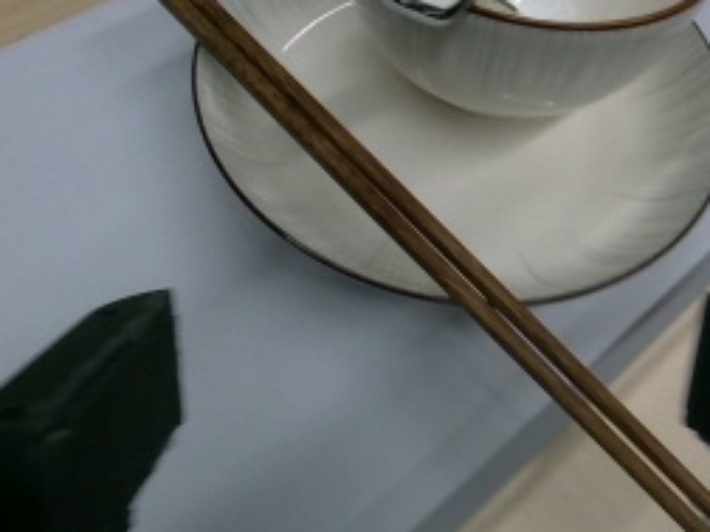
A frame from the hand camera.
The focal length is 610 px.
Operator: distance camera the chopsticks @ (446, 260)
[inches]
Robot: 7 inches
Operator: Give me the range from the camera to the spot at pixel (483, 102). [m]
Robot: 0.19 meters
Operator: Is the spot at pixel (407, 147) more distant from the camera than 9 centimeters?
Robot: Yes
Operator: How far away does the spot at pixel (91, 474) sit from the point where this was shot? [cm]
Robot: 7 centimeters
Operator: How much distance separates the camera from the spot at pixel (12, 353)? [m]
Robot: 0.19 meters
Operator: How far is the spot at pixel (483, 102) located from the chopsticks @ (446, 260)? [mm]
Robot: 54 millimeters
